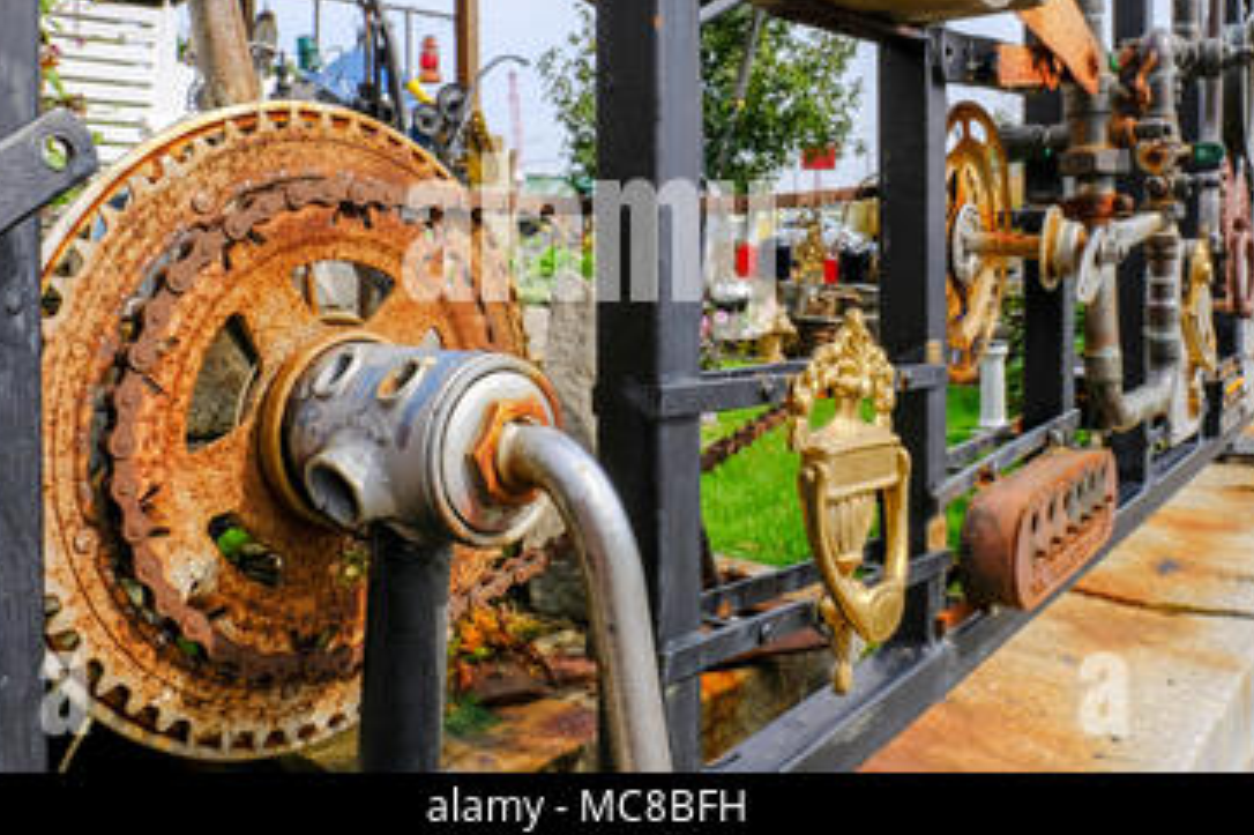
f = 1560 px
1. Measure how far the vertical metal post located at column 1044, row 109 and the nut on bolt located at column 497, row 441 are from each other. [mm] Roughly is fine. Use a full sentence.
In the real scene, the vertical metal post located at column 1044, row 109 and the nut on bolt located at column 497, row 441 are separated by 732 millimetres, point to point.
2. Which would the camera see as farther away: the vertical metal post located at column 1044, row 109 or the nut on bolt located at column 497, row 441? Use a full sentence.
Seen from the camera, of the vertical metal post located at column 1044, row 109 and the nut on bolt located at column 497, row 441 the further one is the vertical metal post.
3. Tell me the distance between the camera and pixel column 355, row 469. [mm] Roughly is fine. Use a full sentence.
Pixel column 355, row 469 has a depth from the camera of 551 millimetres.
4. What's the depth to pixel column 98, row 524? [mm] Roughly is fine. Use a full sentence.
As far as I can tell, pixel column 98, row 524 is 544 millimetres from the camera.
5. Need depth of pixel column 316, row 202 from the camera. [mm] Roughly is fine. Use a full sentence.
As far as I can tell, pixel column 316, row 202 is 603 millimetres from the camera.
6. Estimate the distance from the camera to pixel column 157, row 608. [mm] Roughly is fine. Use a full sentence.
The range from the camera to pixel column 157, row 608 is 548 millimetres.
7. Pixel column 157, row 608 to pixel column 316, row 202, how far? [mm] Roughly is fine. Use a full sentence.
Measured in 3D, the distance from pixel column 157, row 608 to pixel column 316, row 202 is 162 millimetres.
